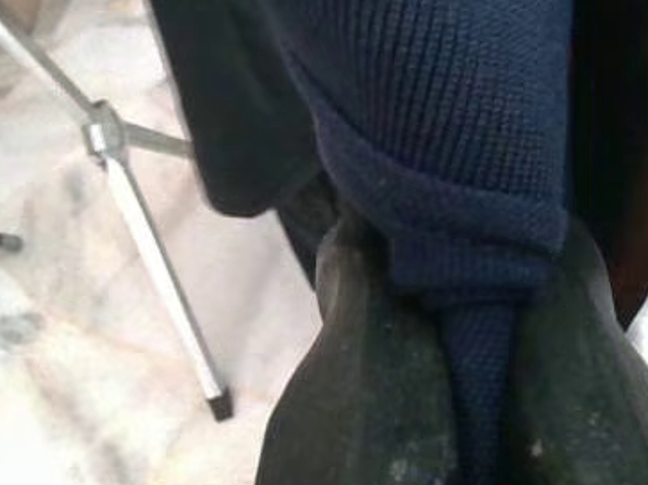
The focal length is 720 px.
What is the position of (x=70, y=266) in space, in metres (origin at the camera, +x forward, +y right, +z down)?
(1.108, -0.374, 0.036)

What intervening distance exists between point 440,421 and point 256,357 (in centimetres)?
88.6

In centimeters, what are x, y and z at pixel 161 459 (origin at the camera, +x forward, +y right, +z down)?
(88.7, -19.1, 25.9)

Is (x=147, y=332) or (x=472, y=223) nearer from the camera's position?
(x=472, y=223)

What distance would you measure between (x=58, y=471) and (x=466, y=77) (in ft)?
3.15

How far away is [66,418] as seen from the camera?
954 millimetres

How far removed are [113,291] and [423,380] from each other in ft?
3.42

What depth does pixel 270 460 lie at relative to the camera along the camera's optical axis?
0.217 feet

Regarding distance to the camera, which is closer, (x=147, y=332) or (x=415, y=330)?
(x=415, y=330)

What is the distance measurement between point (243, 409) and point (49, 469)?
0.817 feet

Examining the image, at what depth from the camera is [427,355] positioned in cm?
6.4

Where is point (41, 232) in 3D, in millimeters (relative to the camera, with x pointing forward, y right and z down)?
(1166, -437, -16)

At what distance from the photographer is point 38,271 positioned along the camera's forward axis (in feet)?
3.67

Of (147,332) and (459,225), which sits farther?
(147,332)

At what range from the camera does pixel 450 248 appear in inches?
2.60

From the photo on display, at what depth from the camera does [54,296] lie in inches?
42.54

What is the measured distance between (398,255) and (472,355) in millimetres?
12

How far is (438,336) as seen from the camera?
0.218 ft

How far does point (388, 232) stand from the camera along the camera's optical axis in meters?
0.07

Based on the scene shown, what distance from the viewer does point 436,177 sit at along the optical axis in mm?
64

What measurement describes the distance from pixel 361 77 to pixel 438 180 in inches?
0.46
